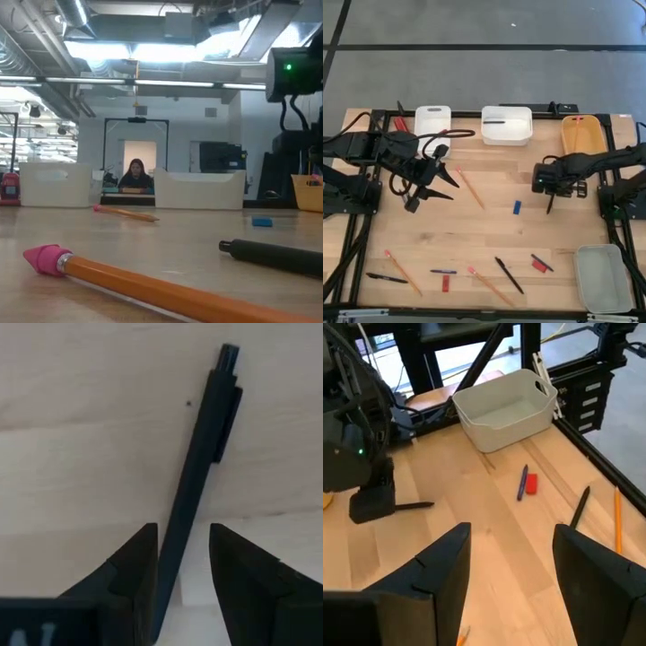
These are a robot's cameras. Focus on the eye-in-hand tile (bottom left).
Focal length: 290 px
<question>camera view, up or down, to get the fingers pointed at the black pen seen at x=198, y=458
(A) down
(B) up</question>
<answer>(B)</answer>
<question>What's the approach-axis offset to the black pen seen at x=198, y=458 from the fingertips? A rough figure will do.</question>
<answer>13 mm</answer>
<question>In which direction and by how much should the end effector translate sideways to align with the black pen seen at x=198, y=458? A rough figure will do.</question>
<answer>3 mm to the right</answer>
